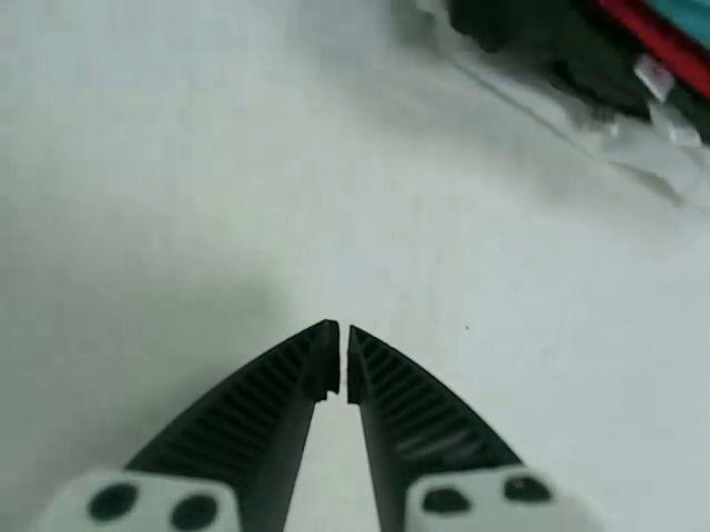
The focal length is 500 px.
How far off is the surface at (x=104, y=384) from whoever took this picture (m)?
Answer: The estimated depth of the surface at (x=104, y=384) from the camera is 0.129 meters.
Distance of the surface at (x=355, y=285) from the lens (m)?
Answer: The distance from the camera to the surface at (x=355, y=285) is 0.154 meters.
What depth does the camera see the surface at (x=18, y=366) at (m)?
Answer: The depth of the surface at (x=18, y=366) is 0.124 meters.
